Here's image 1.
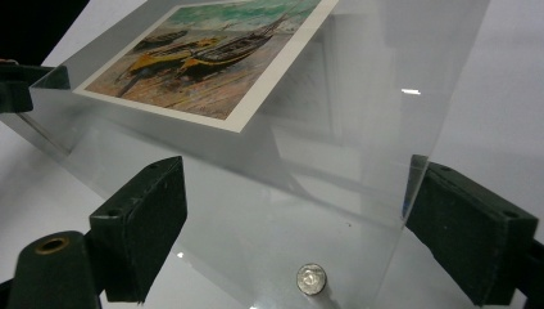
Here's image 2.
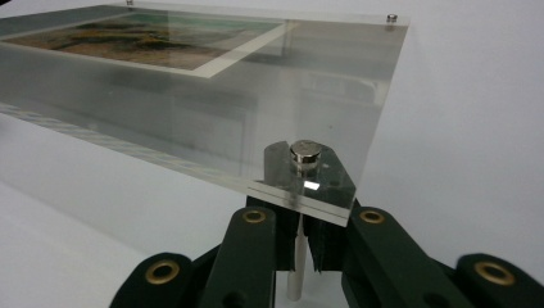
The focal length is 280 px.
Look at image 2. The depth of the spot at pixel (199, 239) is 5.3 inches.
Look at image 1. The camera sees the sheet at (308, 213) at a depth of 5.9 inches.
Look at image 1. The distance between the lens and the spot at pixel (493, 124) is 5.0 inches.
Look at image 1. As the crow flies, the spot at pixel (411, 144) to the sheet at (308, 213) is 2.5 inches.
